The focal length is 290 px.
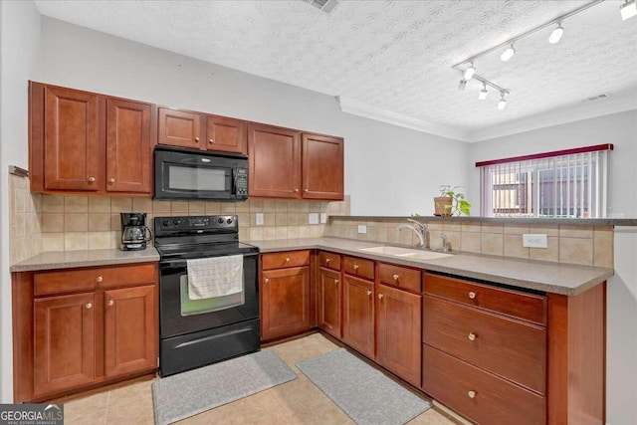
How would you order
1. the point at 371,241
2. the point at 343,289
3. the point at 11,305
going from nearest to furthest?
1. the point at 11,305
2. the point at 343,289
3. the point at 371,241

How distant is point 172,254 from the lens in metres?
2.15

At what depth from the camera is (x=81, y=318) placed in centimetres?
185

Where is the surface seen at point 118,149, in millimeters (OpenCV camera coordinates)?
(-1508, -474, 2201)

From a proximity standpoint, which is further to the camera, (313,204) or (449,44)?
(313,204)

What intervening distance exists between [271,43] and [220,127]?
2.87 ft

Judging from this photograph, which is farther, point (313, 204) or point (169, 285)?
point (313, 204)

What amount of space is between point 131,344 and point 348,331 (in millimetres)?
1607

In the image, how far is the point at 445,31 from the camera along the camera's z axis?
244 cm

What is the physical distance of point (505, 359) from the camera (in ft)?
4.61

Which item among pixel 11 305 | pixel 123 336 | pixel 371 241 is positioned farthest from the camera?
pixel 371 241

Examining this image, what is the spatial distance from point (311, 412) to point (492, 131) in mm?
5424

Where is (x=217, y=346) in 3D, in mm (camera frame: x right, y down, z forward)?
(-793, 1054, 2285)

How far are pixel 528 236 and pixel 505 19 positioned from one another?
172cm

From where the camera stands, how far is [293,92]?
3.46 metres

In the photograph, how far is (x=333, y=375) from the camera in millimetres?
2123

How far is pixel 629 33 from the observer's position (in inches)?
96.2

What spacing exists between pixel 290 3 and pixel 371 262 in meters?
1.98

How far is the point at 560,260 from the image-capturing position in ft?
5.54

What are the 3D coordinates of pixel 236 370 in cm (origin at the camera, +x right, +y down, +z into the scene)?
(-62, 119, 219)

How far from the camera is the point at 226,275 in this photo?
2.29 meters

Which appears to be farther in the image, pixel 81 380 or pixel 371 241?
pixel 371 241

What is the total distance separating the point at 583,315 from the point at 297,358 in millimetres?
1886
